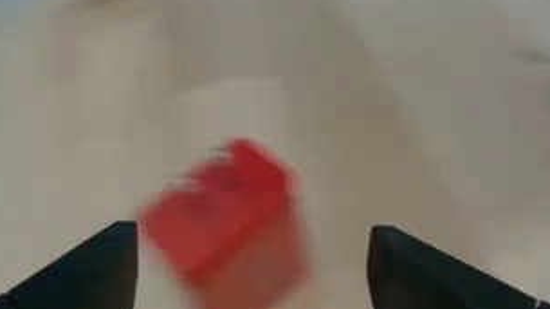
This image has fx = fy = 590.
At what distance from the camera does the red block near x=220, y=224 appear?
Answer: Maybe 6.7 in.
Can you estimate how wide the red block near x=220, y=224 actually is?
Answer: About 1.6 in.
